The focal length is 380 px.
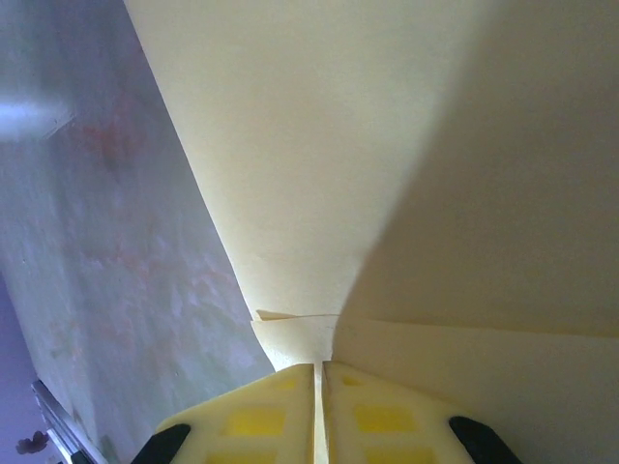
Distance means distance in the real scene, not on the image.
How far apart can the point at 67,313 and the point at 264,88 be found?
277 millimetres

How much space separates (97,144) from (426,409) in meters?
0.16

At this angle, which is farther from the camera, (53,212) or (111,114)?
(53,212)

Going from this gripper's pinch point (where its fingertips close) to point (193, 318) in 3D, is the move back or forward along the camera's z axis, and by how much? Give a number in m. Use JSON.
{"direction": "forward", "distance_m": 0.044}

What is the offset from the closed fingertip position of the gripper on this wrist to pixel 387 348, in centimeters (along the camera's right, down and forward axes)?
(1.4, -1.2, -1.4)

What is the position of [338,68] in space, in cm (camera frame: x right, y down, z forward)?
(0.5, -3.0, 6.9)

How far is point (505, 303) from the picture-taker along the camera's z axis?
60 mm

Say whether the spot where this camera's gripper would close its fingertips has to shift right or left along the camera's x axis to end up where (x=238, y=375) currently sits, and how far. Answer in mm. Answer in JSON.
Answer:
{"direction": "left", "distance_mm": 26}

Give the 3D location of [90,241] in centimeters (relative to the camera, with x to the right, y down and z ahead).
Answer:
(-11.6, 0.4, 19.6)

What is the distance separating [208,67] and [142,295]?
11.1 cm

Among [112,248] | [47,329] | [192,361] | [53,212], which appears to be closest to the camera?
[192,361]

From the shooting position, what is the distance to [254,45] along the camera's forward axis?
8.1 centimetres

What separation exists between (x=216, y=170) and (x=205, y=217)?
17 mm

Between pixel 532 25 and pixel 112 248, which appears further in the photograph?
pixel 112 248

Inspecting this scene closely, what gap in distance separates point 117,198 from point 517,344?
15.3 centimetres

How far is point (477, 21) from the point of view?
53 millimetres

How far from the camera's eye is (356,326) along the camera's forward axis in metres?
0.08

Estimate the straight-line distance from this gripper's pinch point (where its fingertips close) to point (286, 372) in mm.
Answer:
13

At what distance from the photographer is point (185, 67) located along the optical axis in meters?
0.10

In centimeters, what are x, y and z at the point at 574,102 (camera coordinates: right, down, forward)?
(3.4, -1.7, 4.8)

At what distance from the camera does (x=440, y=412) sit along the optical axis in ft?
0.21

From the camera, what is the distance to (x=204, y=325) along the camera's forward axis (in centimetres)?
13.3

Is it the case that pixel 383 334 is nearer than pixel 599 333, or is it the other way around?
pixel 599 333

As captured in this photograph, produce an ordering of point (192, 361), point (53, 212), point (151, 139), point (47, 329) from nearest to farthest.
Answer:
point (151, 139) < point (192, 361) < point (53, 212) < point (47, 329)

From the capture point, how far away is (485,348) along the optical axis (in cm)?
6.4

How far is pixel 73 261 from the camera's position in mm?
228
